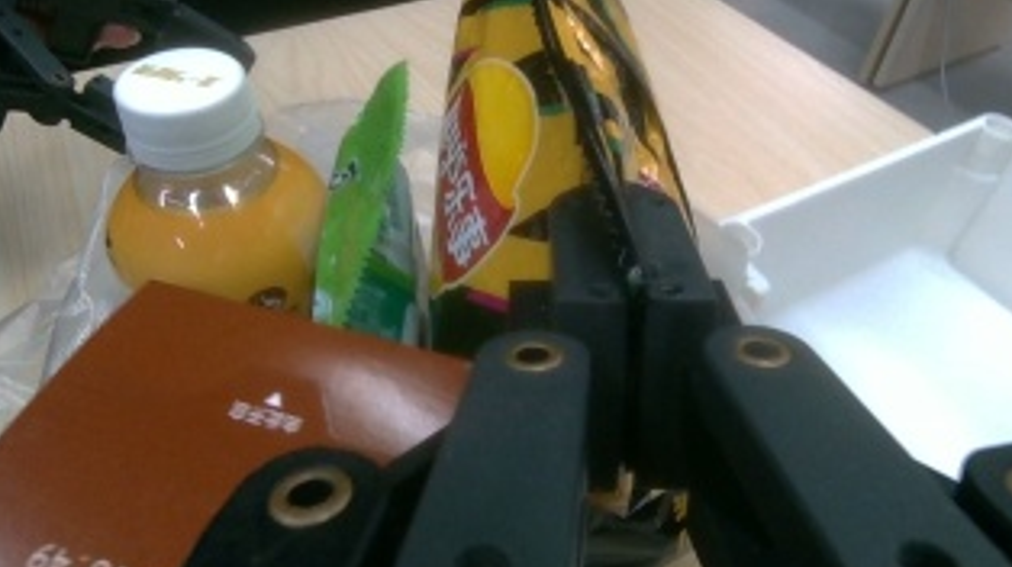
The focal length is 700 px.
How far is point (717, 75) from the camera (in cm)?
50.7
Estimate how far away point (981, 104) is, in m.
1.75
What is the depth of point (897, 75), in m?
1.77
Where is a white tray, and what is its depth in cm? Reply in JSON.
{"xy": [1003, 294], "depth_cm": 35.7}
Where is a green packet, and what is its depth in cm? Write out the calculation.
Location: (385, 278)
Edge pixels: (327, 201), (410, 201)
Apparent size = 410 - 327 = 83 px
Real size ≈ 2.1 cm
Distance = focal length · real size / apparent size = 700 · 2.1 / 83 = 17.7 cm
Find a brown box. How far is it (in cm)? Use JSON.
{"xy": [211, 384], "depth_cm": 8.5}
